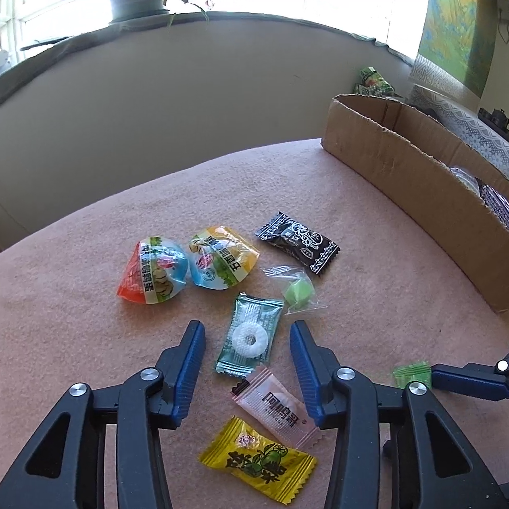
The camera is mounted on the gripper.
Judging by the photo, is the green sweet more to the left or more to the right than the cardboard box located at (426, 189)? Left.
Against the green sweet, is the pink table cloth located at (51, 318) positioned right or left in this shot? Left.
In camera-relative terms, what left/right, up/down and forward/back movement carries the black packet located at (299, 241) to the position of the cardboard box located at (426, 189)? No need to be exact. Right: 11 cm; up: 5 cm; forward: 0 cm.
